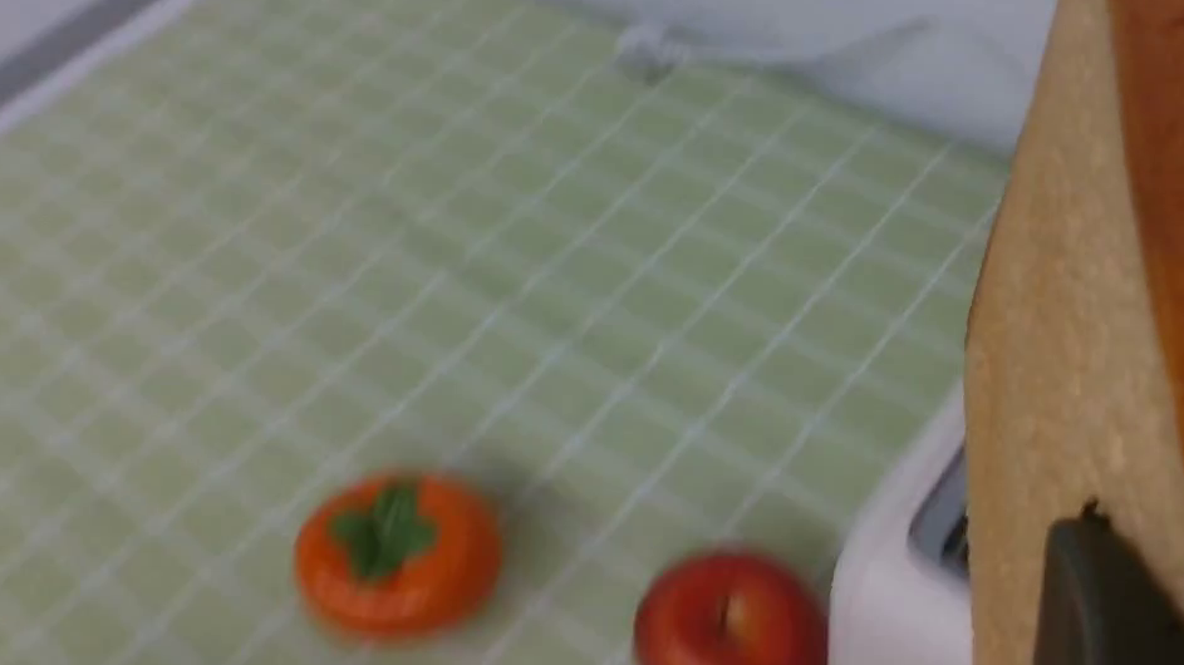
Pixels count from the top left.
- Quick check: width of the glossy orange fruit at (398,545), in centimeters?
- 9.1 cm
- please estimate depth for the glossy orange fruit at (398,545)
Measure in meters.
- 0.506 m
